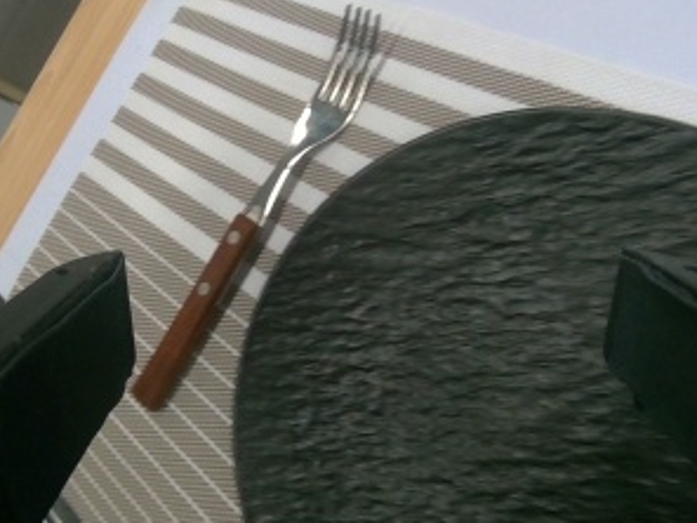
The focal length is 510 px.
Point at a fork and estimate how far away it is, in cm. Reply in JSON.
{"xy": [335, 104], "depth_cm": 23.6}
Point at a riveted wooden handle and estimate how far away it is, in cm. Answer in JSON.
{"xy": [168, 363], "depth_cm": 23.0}
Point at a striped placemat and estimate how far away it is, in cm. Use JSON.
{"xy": [189, 149], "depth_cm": 26.7}
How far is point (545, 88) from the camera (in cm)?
19.9
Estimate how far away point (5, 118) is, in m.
1.217
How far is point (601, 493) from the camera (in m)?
0.155
